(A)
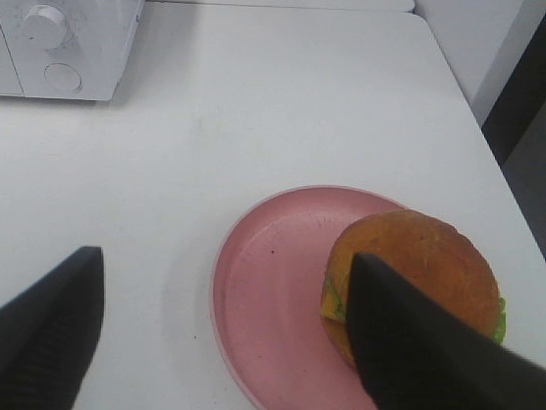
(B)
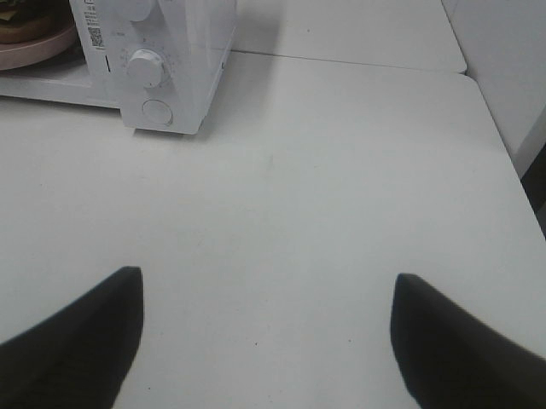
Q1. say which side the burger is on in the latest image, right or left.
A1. left

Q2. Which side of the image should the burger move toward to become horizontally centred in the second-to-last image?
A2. left

